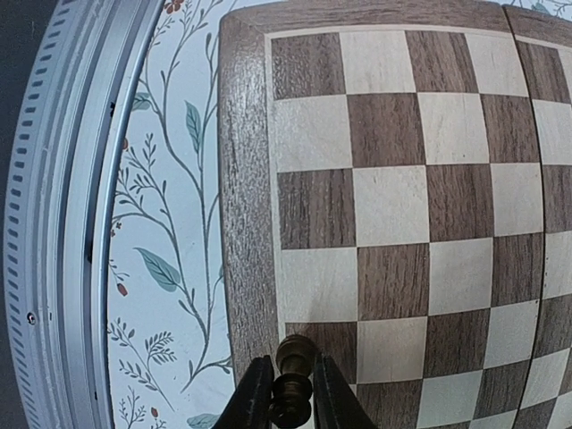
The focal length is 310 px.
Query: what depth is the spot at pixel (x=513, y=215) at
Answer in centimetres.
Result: 10.5 cm
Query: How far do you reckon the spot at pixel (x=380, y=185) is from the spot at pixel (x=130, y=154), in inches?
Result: 5.3 in
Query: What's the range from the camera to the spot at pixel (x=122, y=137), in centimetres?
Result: 15.9 cm
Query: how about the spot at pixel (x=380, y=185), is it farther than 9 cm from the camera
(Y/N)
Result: Y
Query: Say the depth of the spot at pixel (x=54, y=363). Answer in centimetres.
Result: 17.2 cm
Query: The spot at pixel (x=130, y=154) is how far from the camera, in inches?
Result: 6.2 in
